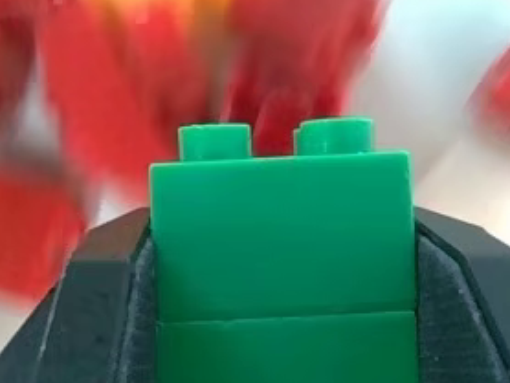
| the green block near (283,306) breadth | 1.9 cm |
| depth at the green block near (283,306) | 8.7 cm |
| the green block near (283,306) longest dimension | 3.1 cm |
